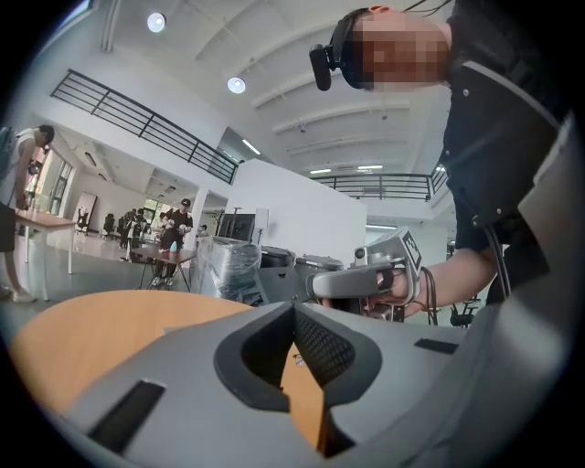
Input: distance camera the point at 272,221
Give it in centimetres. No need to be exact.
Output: The point at 272,221 sits about 320cm away.
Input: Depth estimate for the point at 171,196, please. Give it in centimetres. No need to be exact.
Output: I'd estimate 458cm.
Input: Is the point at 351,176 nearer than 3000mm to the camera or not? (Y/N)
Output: N
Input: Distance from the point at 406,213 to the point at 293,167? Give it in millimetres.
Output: Close to 5664mm.
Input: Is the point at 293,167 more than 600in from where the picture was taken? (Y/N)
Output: N
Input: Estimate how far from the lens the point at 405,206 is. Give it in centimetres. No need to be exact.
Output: Approximately 318cm.
